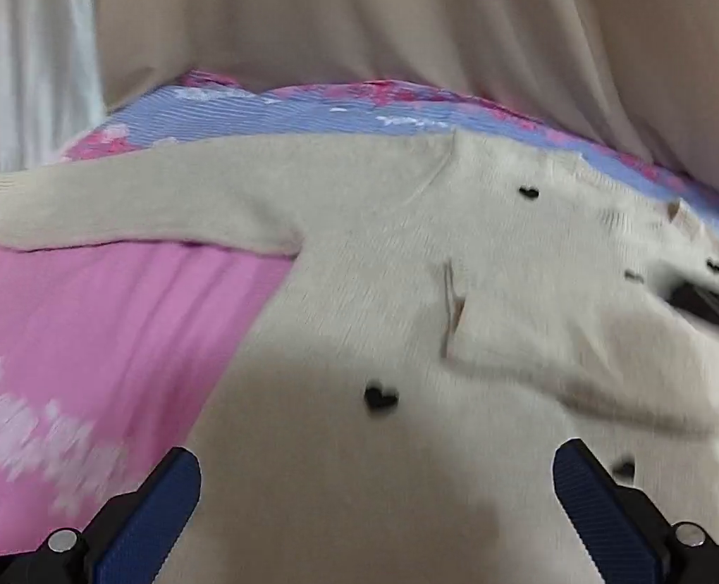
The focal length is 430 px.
Input: Please identify which of the pink bedspread at pixel <94, 327> and the point at <299, 225> is nearest the camera.
Output: the pink bedspread at pixel <94, 327>
Input: Does the point at <586, 574> sit beyond the 40cm mark from the camera? Write 1 for yes and 0 for no.
Output: 0
Input: Of the sweater at pixel <390, 313> and the point at <254, 16>, which lies nearer to the camera?
Output: the sweater at pixel <390, 313>
Input: Find the distance between the point at <613, 415> and the camera.
Output: ~26.0cm
Input: Say the depth of the point at <206, 58>.
Output: ~57.9cm
